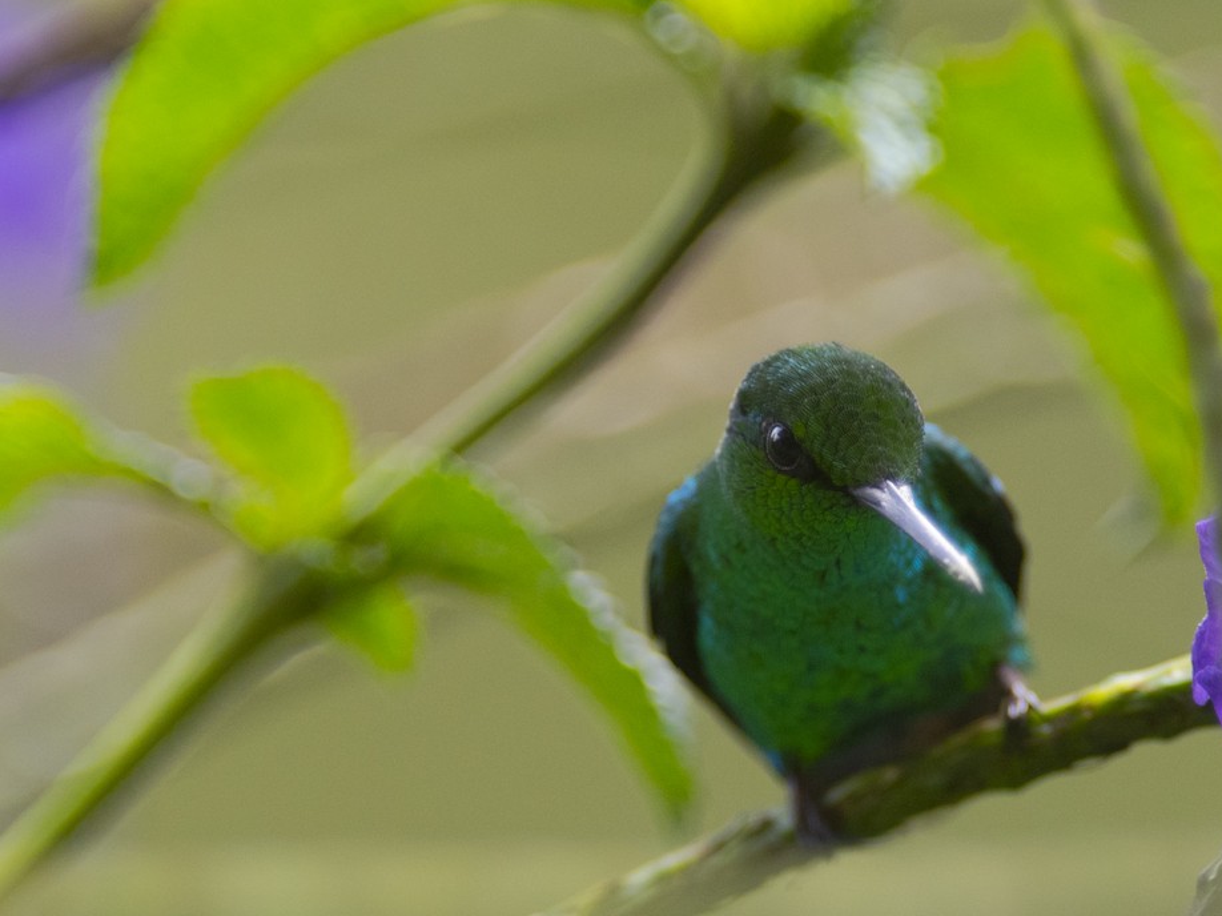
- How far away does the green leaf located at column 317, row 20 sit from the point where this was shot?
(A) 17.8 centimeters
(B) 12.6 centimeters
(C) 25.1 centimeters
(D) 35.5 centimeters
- (C) 25.1 centimeters
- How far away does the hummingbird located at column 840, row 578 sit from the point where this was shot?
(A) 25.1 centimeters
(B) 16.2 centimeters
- (A) 25.1 centimeters
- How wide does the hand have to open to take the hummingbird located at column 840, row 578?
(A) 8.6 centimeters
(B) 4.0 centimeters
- (B) 4.0 centimeters
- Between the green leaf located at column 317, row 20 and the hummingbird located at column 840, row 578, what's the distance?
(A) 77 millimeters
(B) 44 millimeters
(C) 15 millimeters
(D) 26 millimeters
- (A) 77 millimeters
